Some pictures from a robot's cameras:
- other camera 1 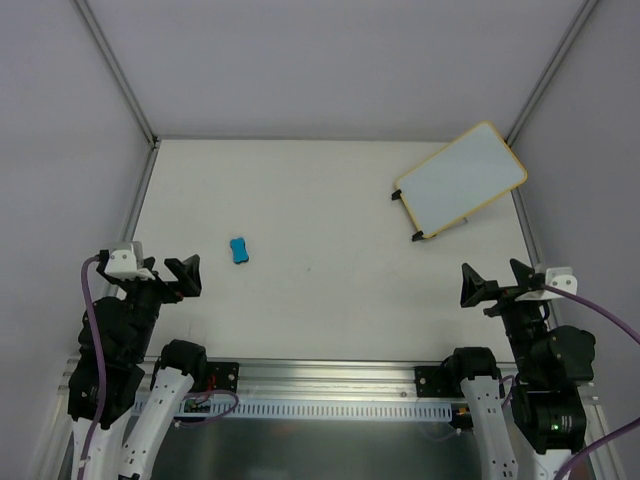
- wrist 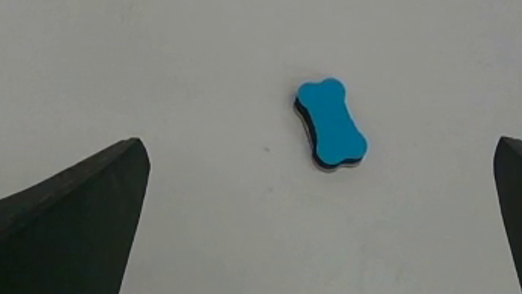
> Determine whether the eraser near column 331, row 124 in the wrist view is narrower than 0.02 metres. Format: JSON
{"estimate": false}
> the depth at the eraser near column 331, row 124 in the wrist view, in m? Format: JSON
{"estimate_m": 0.460}
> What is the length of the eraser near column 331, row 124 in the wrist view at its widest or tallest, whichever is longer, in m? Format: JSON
{"estimate_m": 0.072}
